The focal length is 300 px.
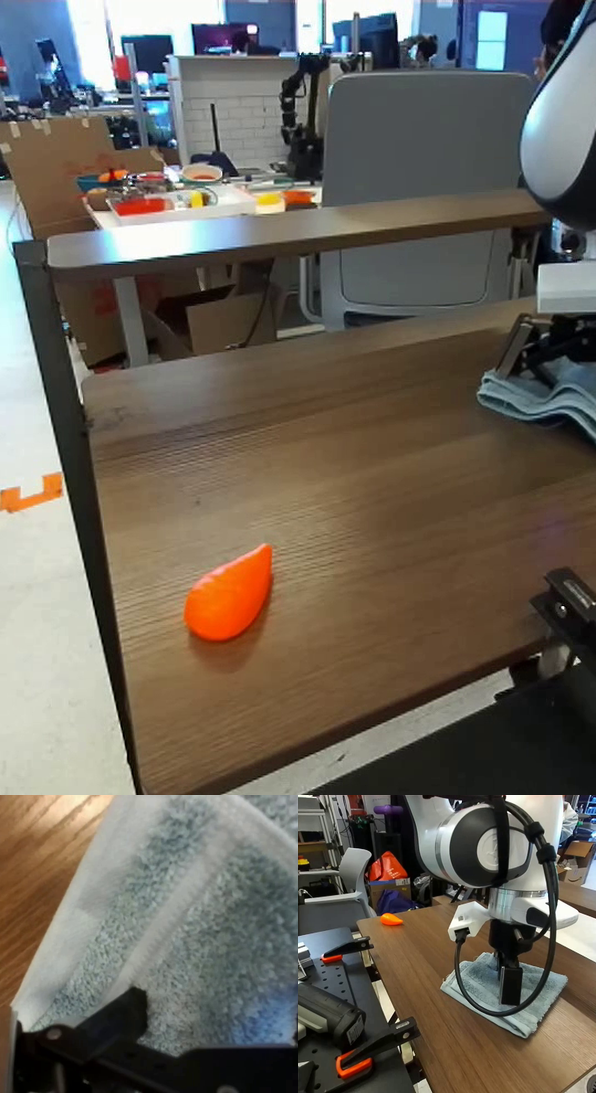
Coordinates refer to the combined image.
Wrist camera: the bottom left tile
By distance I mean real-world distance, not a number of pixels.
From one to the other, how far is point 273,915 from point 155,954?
50 mm

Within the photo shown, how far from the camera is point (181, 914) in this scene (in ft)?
0.41

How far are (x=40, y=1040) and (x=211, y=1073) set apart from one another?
2.05 inches

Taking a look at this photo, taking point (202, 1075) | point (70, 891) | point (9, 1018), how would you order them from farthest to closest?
point (70, 891) → point (9, 1018) → point (202, 1075)

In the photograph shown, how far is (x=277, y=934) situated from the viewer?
4.54 inches

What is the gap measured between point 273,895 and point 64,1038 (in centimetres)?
8.8

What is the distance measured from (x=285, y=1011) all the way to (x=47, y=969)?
4.25 inches

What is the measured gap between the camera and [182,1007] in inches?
5.29

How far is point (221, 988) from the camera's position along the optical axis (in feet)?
0.42

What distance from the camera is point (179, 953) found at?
12.8 cm

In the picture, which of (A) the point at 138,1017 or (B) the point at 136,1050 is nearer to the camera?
(B) the point at 136,1050

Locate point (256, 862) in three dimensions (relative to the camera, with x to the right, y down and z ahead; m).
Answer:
(0.039, -0.030, 0.109)

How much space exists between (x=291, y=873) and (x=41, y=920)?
0.10 meters

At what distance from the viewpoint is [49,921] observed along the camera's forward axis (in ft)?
0.45

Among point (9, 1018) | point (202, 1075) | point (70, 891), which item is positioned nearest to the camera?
point (202, 1075)

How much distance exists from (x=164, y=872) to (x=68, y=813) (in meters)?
0.04

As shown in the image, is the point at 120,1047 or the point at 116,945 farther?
the point at 116,945

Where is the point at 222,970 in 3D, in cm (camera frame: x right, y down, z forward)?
(3.1, 1.1, 12.5)

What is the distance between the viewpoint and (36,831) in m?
0.12

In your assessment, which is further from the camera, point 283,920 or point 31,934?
point 31,934

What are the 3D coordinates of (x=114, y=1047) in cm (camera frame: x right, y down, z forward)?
(-1.0, 3.0, 8.7)

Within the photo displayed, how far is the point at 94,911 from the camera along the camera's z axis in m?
0.13

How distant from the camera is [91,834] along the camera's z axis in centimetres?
12.1
